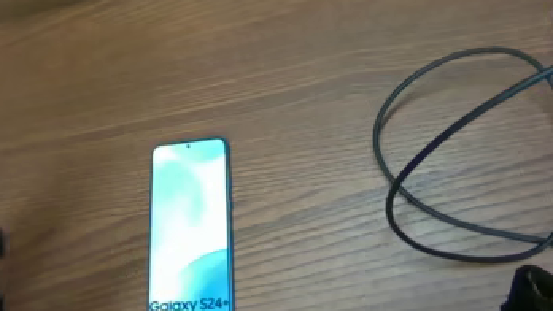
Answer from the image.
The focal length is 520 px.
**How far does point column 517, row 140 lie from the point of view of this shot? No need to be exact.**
approximately 43 centimeters

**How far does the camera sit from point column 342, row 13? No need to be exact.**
approximately 49 centimeters

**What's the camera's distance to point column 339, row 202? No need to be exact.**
approximately 45 centimeters

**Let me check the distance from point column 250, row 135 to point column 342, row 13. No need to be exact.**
approximately 15 centimeters

